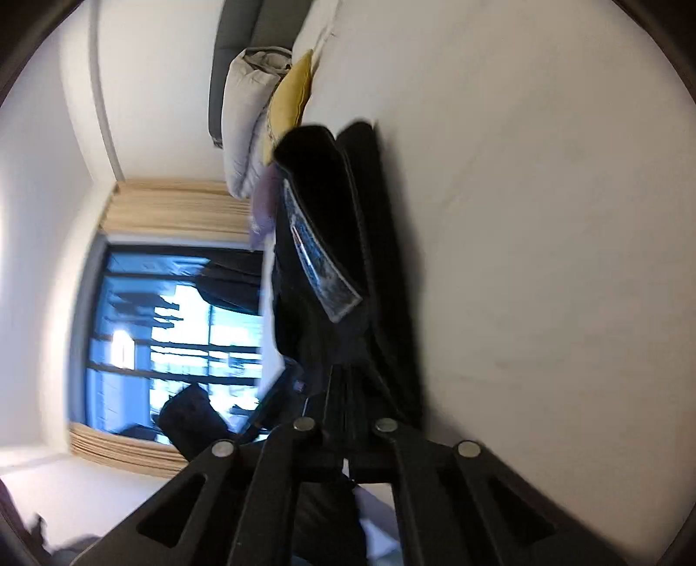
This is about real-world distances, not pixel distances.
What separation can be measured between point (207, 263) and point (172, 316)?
40.47 inches

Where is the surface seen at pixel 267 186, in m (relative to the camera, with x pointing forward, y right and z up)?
(1.115, -0.359, 0.541)

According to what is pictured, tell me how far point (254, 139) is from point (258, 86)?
0.383 meters

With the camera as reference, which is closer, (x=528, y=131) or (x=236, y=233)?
(x=528, y=131)

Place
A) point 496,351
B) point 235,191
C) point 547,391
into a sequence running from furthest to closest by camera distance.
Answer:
1. point 235,191
2. point 496,351
3. point 547,391

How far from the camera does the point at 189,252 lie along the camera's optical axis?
250.5 centimetres

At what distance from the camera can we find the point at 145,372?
80.69 inches

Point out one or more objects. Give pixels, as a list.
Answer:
- curtained window [174,327]
- pants [331,196]

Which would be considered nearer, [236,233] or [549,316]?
[549,316]

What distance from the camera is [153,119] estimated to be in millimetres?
1649

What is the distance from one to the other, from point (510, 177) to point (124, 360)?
3391mm

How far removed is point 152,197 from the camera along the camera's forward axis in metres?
2.275

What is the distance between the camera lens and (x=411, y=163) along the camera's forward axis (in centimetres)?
17.9

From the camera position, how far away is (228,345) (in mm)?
2738

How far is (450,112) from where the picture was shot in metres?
0.134

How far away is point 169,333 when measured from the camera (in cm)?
255.8

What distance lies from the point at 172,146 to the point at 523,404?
10.536 feet

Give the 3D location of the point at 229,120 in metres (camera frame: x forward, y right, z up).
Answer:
(1.294, -0.744, 1.169)
